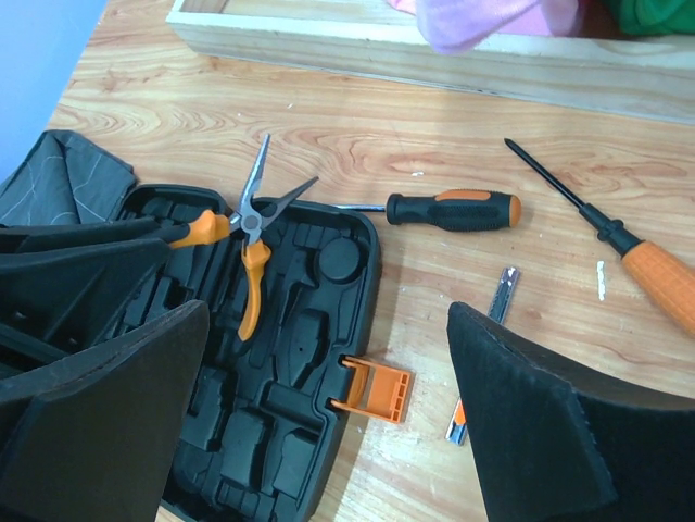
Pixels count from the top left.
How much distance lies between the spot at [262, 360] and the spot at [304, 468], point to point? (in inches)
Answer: That's roughly 3.7 inches.
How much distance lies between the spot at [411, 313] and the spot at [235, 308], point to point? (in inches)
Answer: That's roughly 5.6 inches.
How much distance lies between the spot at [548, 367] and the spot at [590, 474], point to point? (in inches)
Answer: That's roughly 1.0 inches.
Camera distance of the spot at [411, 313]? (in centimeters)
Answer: That's 31.8 centimeters.
